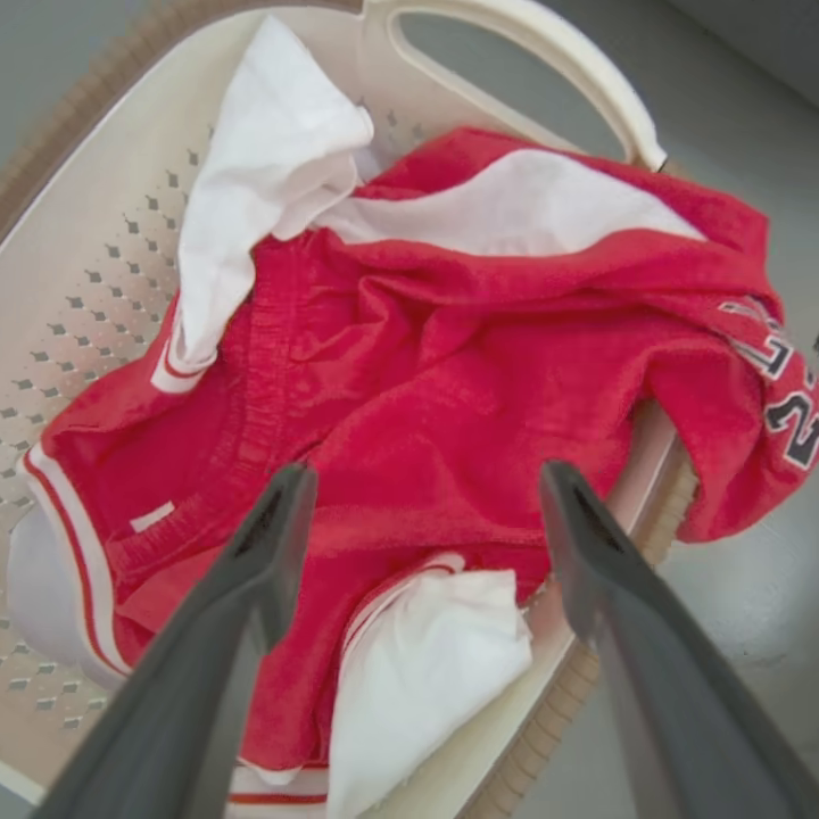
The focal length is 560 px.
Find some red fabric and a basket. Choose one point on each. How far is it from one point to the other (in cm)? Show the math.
Red fabric: pixel (429, 367), depth: about 20.0 cm
Basket: pixel (39, 299), depth: about 21.2 cm
Gap in the image plane: about 15.4 cm
Depth gap = 21.2 - 20.0 = 1.2 cm
Straight-line distance = sqrt(gap in the image plane^2 + depth gap^2) = sqrt(15.4^2 + 1.2^2) = 15.4 cm
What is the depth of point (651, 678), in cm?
6.5
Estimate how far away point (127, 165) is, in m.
0.214
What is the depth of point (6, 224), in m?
0.190
